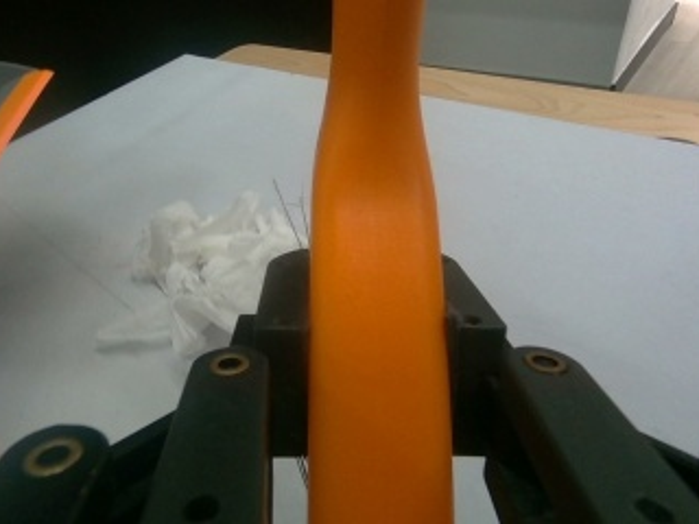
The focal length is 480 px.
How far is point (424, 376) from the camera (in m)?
0.07
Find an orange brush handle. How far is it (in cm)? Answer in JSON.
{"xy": [378, 453], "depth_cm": 6.9}
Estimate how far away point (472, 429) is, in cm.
7.9
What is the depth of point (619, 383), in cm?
19.7
